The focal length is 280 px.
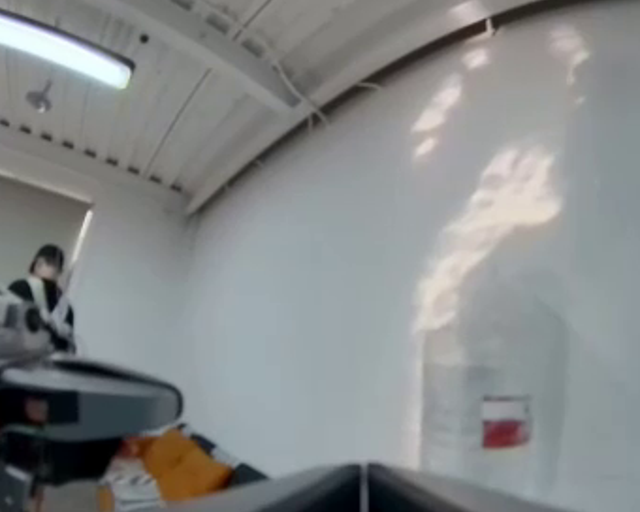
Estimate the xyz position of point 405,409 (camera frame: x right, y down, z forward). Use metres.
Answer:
(0.255, 0.460, 0.741)

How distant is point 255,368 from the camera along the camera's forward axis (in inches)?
55.55

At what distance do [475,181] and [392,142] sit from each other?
1.545 ft

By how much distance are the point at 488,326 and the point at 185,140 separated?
2481mm

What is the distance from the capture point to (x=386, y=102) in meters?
1.333

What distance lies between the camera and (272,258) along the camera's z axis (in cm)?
162.5

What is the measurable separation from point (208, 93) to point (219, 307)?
1429 mm

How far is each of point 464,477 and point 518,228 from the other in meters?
0.656

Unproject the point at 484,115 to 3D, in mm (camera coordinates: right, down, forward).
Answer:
(559, -531, 902)

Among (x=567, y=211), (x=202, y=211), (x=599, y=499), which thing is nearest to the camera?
(x=599, y=499)

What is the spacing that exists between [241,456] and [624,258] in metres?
1.787

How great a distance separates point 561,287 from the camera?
54.8cm

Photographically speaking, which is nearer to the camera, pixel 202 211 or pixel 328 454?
pixel 328 454

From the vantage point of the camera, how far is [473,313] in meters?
0.699

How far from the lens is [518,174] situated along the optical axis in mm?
741

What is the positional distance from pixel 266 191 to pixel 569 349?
1870mm

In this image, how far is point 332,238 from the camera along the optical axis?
1.280 metres

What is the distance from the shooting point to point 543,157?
0.698 meters

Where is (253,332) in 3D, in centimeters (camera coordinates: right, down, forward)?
(-38.0, 41.2, 153.7)

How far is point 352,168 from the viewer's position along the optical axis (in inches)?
52.91

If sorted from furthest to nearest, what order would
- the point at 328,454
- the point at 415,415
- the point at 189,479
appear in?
1. the point at 189,479
2. the point at 328,454
3. the point at 415,415

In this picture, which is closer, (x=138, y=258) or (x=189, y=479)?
(x=189, y=479)

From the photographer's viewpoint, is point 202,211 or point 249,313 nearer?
point 249,313
